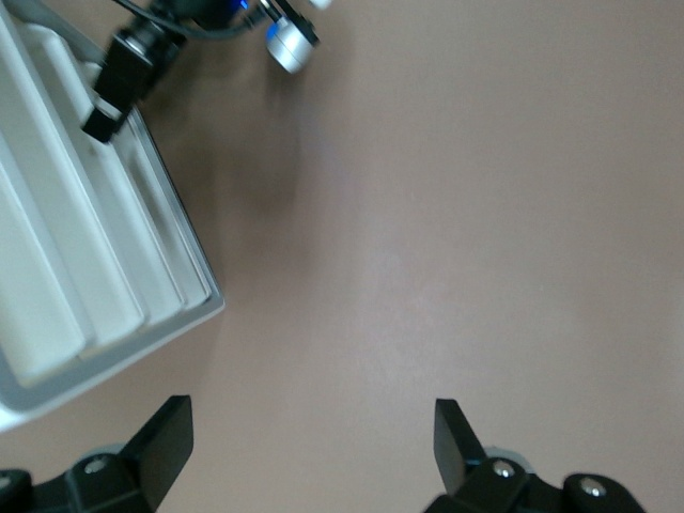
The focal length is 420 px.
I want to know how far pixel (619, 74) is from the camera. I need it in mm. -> roughly 417 mm
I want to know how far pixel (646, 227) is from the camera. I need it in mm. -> roughly 423 mm
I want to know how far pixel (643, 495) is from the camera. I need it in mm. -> roughly 436 mm
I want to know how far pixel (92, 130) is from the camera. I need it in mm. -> roughly 309 mm
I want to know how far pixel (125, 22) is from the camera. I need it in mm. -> roughly 423 mm
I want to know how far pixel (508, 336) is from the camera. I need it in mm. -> roughly 432 mm
